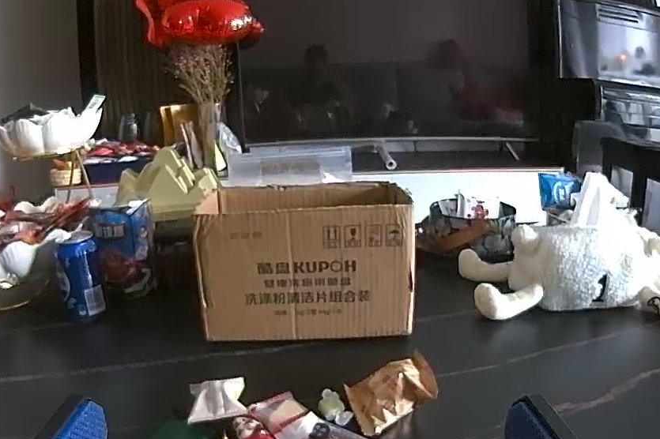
### Would the open brown cardboard box at (306, 261) overhang the gripper more than the brown crinkled packet at (390, 392) does?
Yes.

### In a smallest-to-largest lineup, would putting the open brown cardboard box at (306, 261) before the brown crinkled packet at (390, 392) be a mistake?
Yes.

